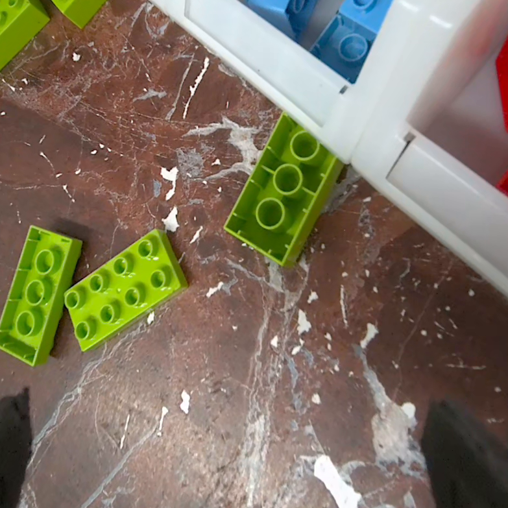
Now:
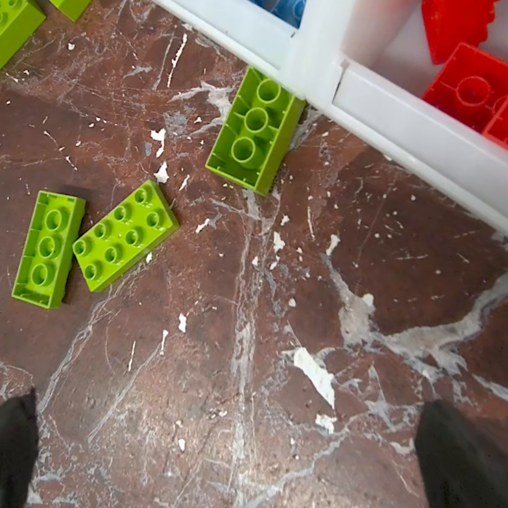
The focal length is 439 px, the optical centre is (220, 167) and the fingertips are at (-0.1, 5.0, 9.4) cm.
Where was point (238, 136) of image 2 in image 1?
[265, 194]
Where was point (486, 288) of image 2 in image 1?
out of view
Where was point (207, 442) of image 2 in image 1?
out of view
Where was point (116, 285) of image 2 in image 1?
[111, 344]
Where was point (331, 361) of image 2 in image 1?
[359, 477]
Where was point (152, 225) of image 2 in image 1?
[157, 285]
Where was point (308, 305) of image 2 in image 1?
[335, 405]
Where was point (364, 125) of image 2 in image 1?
[424, 210]
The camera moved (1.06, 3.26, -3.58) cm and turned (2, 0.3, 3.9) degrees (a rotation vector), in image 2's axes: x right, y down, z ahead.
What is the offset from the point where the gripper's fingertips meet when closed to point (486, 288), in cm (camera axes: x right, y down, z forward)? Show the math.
In image 1: out of view, so can't triangulate
Estimated depth ≈ 19.2 cm
Right of the camera ≈ 11.7 cm
Down from the camera ≈ 5.0 cm
Offset = (right, down, depth) − fingertips = (11.7, 5.0, 19.2) − (-0.1, 5.0, 9.4) = (11.8, 0.0, 9.8) cm
If I closed now, would that point be between the fingertips? no
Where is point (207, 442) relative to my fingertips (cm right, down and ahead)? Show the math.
In image 1: out of view, so can't triangulate
Estimated depth ≈ 22.1 cm
Right of the camera ≈ -0.7 cm
Down from the camera ≈ 13.0 cm
Offset = (right, down, depth) − fingertips = (-0.7, 13.0, 22.1) − (-0.1, 5.0, 9.4) = (-0.6, 8.0, 12.7) cm
If I closed now, would that point be between the fingertips? no
